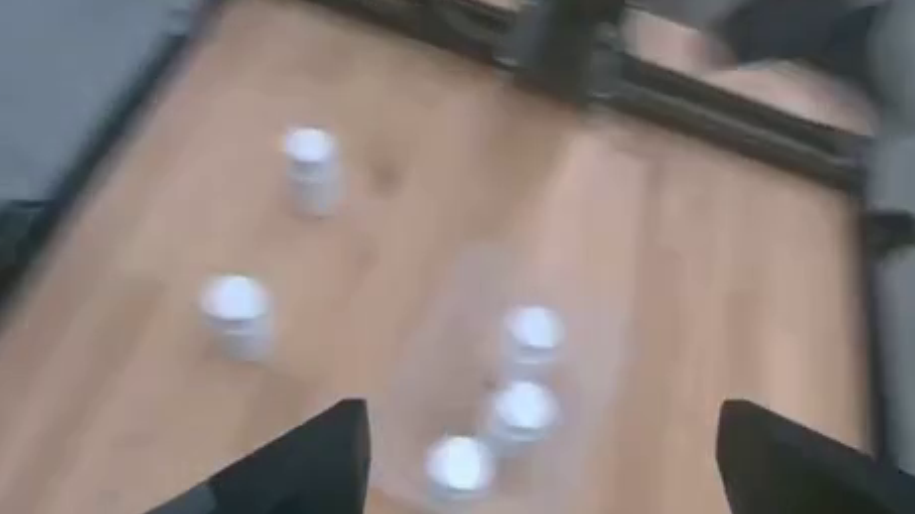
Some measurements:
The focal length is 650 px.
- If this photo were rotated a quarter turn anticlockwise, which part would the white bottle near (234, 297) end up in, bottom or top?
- bottom
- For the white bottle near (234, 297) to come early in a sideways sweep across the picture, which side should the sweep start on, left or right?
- left
